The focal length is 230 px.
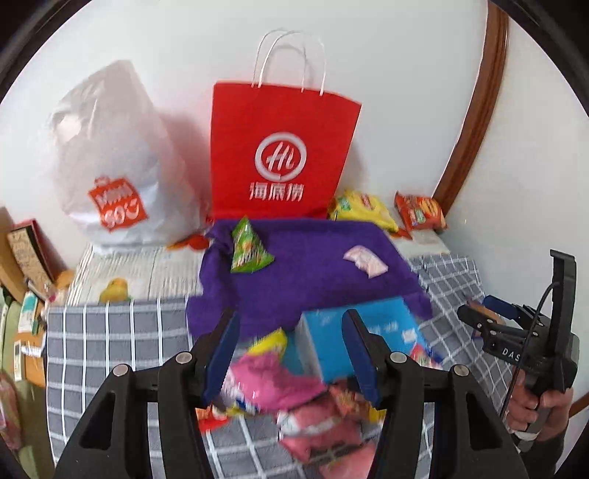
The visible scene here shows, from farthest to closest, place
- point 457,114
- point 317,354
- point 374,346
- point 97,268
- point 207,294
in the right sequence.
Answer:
point 457,114 > point 97,268 > point 207,294 > point 317,354 > point 374,346

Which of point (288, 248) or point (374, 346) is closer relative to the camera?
point (374, 346)

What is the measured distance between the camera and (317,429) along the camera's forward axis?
16.9 cm

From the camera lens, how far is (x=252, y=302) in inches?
12.38

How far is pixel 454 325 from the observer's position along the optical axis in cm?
33.4

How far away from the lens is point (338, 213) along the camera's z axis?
46.8 cm

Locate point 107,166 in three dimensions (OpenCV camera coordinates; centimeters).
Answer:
(-24.6, -12.1, 21.2)

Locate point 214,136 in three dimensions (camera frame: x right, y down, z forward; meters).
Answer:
(-0.114, -0.177, 0.290)

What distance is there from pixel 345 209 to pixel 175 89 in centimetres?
42.2

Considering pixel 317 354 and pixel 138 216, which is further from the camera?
pixel 138 216

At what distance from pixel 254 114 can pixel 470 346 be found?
1.776 feet

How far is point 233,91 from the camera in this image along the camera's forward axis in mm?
245

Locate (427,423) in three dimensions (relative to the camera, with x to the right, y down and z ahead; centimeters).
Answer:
(18.6, 22.7, 20.2)

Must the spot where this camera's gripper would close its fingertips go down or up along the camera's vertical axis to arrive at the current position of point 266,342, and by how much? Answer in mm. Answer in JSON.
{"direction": "down", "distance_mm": 62}

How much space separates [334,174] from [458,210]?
1.705 ft

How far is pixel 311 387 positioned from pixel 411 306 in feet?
0.77

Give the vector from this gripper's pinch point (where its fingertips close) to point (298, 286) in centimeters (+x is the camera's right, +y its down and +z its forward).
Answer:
(1.2, 1.3, 22.3)

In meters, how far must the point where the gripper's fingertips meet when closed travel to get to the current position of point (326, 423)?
0.14

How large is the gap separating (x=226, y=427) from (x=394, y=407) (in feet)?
0.73

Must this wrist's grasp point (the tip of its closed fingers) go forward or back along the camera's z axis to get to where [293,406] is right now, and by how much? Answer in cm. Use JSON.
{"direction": "forward", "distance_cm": 5.6}

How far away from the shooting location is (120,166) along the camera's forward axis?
0.732 feet

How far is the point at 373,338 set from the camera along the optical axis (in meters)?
0.09

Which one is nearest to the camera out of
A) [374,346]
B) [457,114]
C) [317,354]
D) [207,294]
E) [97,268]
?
[374,346]

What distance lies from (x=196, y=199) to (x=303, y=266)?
22.6 cm

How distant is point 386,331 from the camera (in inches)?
9.82

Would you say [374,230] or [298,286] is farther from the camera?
[374,230]

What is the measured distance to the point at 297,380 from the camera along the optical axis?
0.21m
